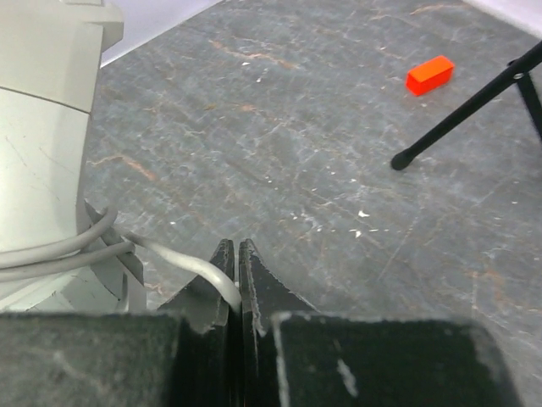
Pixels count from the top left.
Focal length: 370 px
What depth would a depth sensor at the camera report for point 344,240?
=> 410 millimeters
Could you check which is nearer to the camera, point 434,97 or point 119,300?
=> point 119,300
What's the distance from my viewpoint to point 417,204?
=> 419 millimeters
